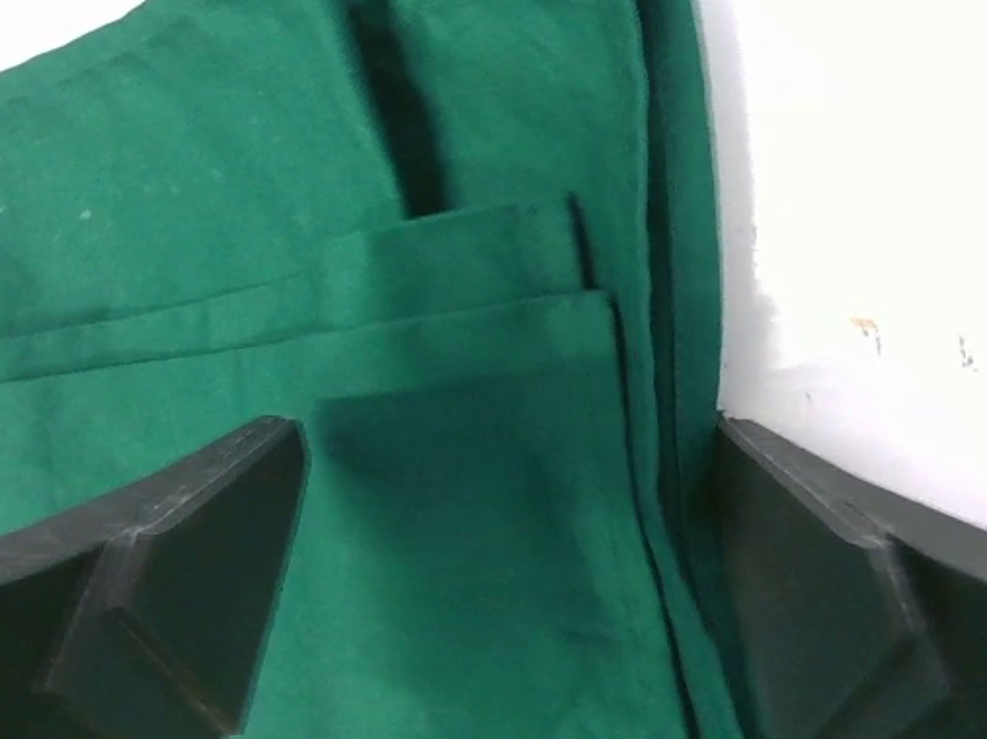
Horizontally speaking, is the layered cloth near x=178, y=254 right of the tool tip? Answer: no
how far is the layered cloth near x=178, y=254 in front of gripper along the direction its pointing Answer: 5.4 centimeters
